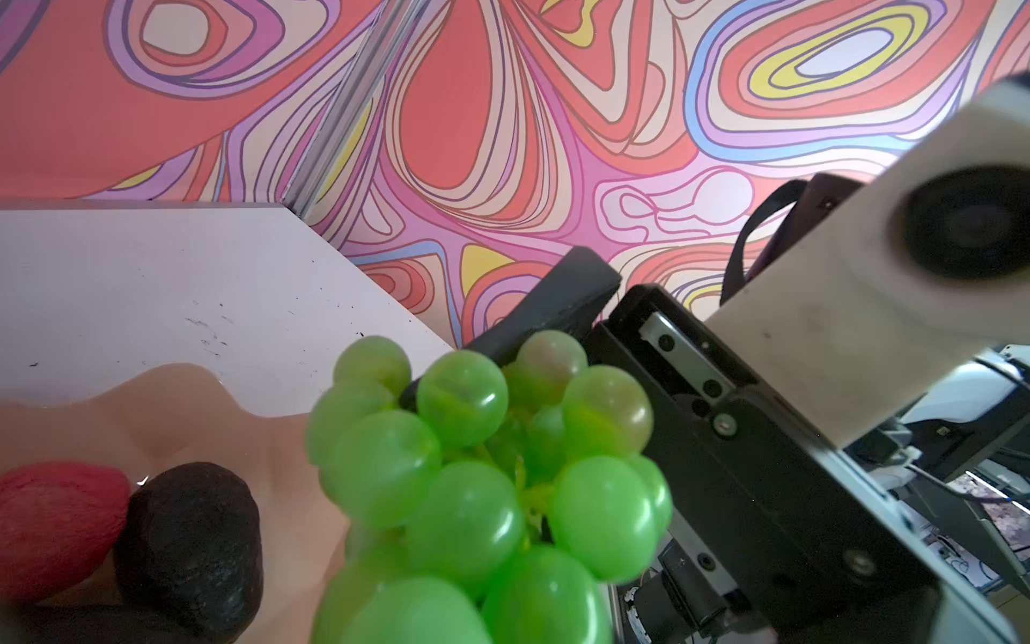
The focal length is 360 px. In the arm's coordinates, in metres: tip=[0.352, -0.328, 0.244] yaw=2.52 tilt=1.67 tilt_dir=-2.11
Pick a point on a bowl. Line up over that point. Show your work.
Bowl: pixel (184, 402)
Going straight down, the gripper lands: below the picture
Gap right in the picture ≈ -0.137 m
Gap up in the picture ≈ 0.133 m
Picture right, in the arm's axes = (cos(yaw), sin(yaw)) = (cos(2.52), sin(2.52)) = (-0.813, 0.582)
Picture up, in the arm's axes = (-sin(yaw), cos(yaw)) = (-0.582, -0.813)
Move = gap right × picture right + gap up × picture up = -0.137 × (-0.813, 0.582) + 0.133 × (-0.582, -0.813) = (0.034, -0.188) m
New position = tip + move = (0.352, -0.328) + (0.034, -0.188) = (0.386, -0.516) m
Distance to move = √(0.034² + (-0.188)²) = 0.191 m
Already lined up (within 0.02 m)? 0.191 ≥ 0.02, so no
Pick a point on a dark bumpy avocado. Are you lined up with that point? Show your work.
Dark bumpy avocado: pixel (195, 541)
Going straight down, the gripper lands: below the picture
Gap right in the picture ≈ -0.076 m
Gap up in the picture ≈ 0.068 m
Picture right, in the arm's axes = (cos(yaw), sin(yaw)) = (cos(2.52), sin(2.52)) = (-0.813, 0.582)
Picture up, in the arm's axes = (-sin(yaw), cos(yaw)) = (-0.582, -0.813)
Move = gap right × picture right + gap up × picture up = -0.076 × (-0.813, 0.582) + 0.068 × (-0.582, -0.813) = (0.022, -0.100) m
New position = tip + move = (0.352, -0.328) + (0.022, -0.100) = (0.374, -0.428) m
Distance to move = √(0.022² + (-0.100)²) = 0.102 m
Lined up (within 0.02 m)? 0.102 ≥ 0.02, so no
